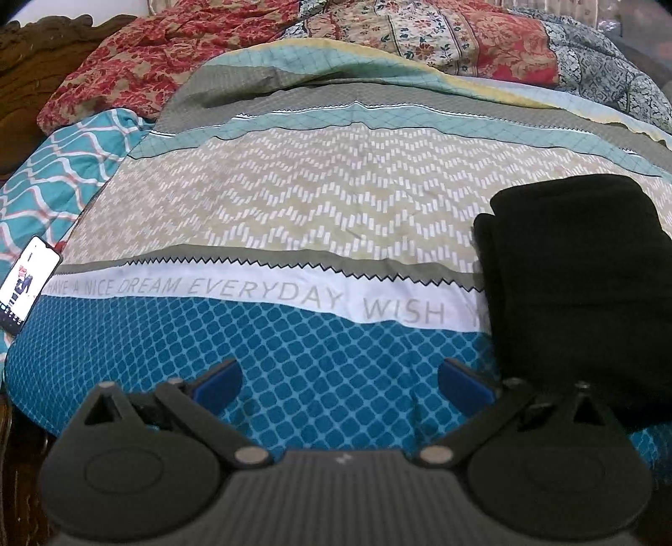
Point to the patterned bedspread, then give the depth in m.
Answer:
[293,201], 0.312 m

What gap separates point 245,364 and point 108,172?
0.548 meters

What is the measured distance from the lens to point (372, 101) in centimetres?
46.6

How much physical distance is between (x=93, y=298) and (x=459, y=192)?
16.92 inches

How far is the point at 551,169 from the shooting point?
13.02 inches

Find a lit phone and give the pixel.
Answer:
(25, 286)

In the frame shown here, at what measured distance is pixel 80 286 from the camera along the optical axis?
29.2 cm

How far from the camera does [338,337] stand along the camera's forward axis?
221 millimetres

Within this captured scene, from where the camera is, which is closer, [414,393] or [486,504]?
[486,504]

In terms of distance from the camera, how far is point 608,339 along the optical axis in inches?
5.14

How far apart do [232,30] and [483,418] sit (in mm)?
1010

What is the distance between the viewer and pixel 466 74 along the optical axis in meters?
0.506

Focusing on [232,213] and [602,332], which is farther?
[232,213]

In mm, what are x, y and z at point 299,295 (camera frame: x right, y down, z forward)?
(-34, 5, 241)

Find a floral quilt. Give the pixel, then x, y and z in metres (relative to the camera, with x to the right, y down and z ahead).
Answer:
(420, 38), at (0.155, -0.511, 0.471)

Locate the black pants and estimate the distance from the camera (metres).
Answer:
(576,286), 0.155 metres

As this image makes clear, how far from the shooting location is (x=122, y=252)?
0.313 m

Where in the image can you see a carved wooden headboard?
[25,75]

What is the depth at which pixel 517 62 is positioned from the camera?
0.471 meters

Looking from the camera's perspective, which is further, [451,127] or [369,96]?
[369,96]

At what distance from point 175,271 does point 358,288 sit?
0.176m

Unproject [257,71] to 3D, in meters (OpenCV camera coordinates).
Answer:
(-0.184, -0.464, 0.532)
